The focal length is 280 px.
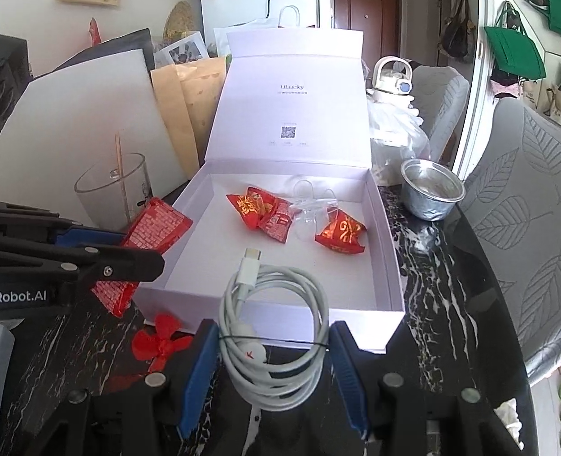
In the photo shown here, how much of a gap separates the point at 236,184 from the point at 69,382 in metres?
0.319

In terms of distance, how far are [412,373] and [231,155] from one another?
32.7cm

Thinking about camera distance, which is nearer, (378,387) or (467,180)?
(378,387)

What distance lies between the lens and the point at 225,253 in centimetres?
29.9

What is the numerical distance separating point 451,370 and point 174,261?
0.299 metres

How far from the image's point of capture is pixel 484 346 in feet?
0.638

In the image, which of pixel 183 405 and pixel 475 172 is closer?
pixel 183 405

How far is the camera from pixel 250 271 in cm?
13.7

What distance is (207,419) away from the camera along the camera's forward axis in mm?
164

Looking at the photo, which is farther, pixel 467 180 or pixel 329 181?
pixel 467 180

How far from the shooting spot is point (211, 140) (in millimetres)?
368

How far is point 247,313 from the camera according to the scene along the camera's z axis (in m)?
0.190

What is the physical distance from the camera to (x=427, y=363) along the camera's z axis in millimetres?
192

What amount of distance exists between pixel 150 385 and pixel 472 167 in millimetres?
2312

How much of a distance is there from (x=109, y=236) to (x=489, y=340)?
0.336 metres

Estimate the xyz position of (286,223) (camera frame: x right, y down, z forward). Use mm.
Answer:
(7, -6, 324)

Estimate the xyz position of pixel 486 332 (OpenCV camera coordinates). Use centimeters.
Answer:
(21.1, 9.9, 20.7)

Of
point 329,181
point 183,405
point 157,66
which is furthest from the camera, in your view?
point 157,66

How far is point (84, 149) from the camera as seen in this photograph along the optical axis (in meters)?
0.276

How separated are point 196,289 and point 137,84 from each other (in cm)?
31.2

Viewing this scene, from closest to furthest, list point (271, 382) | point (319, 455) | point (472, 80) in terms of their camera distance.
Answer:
point (271, 382) < point (319, 455) < point (472, 80)

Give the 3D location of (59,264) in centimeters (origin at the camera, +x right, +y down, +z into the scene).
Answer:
(-8.2, 1.1, 7.8)

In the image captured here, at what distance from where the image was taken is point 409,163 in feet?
1.181
